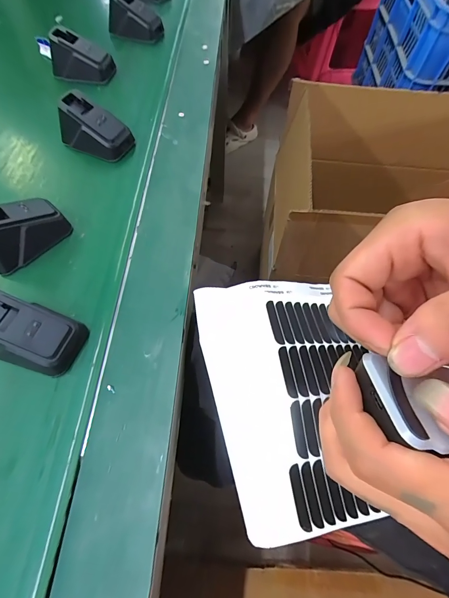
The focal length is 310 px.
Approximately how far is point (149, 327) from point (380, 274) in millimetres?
158

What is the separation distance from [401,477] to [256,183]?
4.272 feet

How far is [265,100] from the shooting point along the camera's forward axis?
53.44 inches

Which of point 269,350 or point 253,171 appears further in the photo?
point 253,171

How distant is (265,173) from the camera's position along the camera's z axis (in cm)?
133.8

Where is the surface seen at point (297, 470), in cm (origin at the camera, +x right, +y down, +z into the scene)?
(4.8, 11.3, 20.6)

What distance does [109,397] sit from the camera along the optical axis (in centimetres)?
20.9

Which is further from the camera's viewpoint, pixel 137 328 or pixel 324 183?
pixel 324 183

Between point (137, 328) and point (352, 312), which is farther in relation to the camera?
point (137, 328)

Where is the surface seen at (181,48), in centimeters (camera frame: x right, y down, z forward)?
(-5.6, -33.0, 41.0)

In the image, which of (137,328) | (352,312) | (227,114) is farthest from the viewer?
(227,114)

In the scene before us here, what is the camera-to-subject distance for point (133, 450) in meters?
0.195

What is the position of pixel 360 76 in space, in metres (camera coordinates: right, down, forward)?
(0.400, -0.655, 0.918)

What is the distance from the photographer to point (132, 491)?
0.185m

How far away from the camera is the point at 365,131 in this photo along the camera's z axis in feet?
2.436

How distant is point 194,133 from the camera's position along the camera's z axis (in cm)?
33.6

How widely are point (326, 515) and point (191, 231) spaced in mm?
234

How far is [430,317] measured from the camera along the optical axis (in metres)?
0.128

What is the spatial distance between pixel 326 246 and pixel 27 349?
548 millimetres

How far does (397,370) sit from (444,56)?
2.491 ft

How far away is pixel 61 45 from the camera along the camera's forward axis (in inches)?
14.04

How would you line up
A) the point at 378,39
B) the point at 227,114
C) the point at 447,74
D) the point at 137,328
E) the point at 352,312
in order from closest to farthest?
the point at 352,312 < the point at 137,328 < the point at 447,74 < the point at 378,39 < the point at 227,114

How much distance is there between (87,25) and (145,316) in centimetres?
126.2
